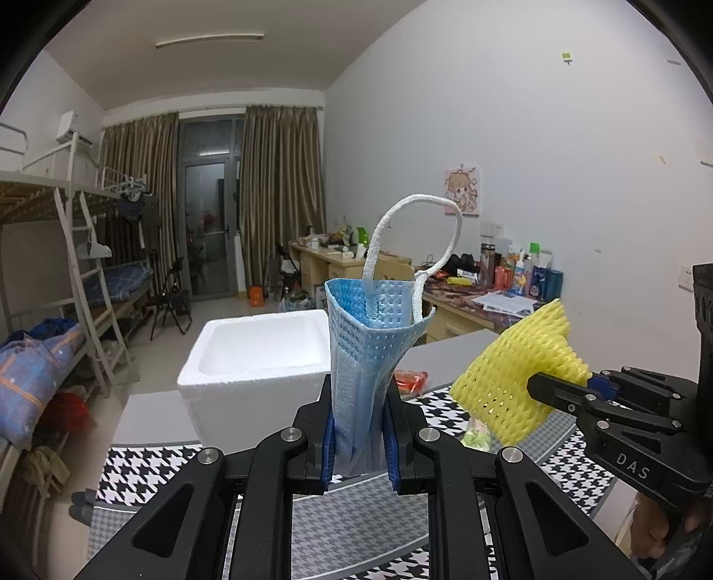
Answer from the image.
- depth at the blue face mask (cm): 7
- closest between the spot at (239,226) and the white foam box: white foam box
